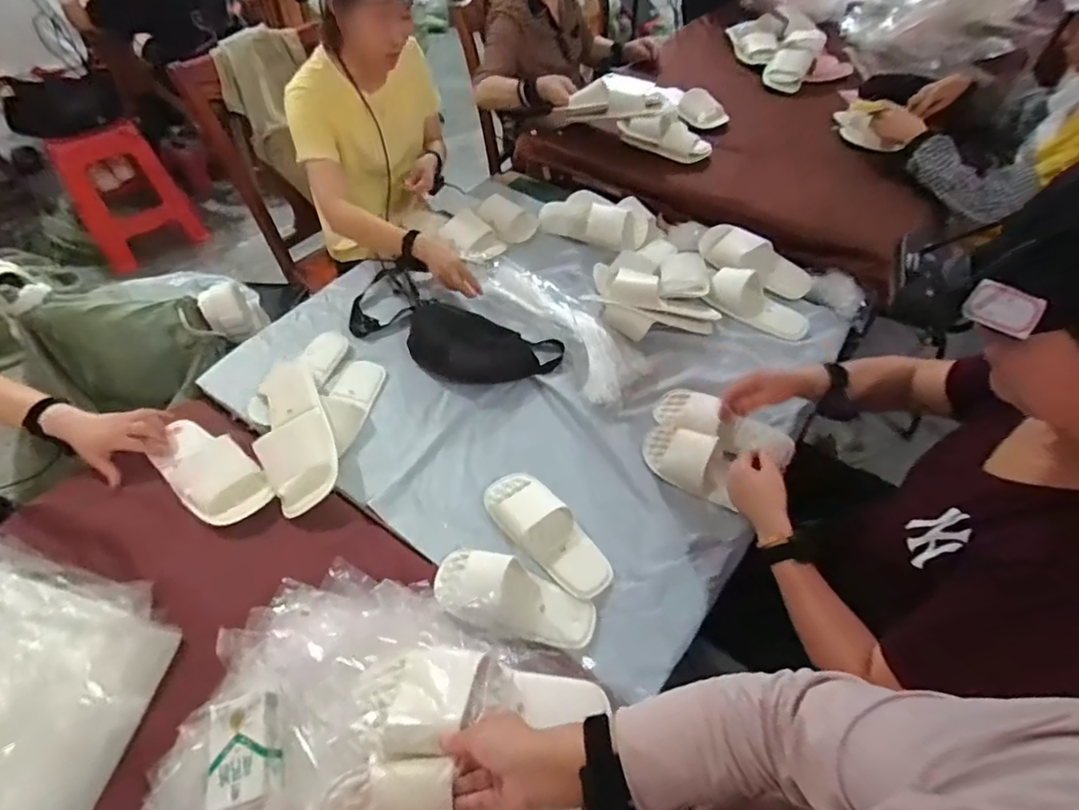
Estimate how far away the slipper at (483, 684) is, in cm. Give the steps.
Edges: (377, 742), (601, 688)
Real span across the view ~ 24.1 cm
Apparent span = sqrt((601 - 377)**2 + (742 - 688)**2) = 230 px
Focal length ~ 550 px
Depth = focal length * real span / apparent span = 550 * 24.1 / 230 = 57.6 cm
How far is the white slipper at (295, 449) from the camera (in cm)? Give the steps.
Edges: (267, 374), (316, 505)
Real span across the view ~ 23.1 cm
Apparent span = sqrt((316 - 267)**2 + (505 - 374)**2) = 140 px
Depth = focal length * real span / apparent span = 550 * 23.1 / 140 = 90.8 cm
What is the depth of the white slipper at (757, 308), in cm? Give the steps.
Edges: (710, 280), (809, 324)
Real span across the view ~ 22.1 cm
Apparent span = sqrt((809 - 710)**2 + (324 - 280)**2) = 108 px
Depth = focal length * real span / apparent span = 550 * 22.1 / 108 = 112.5 cm
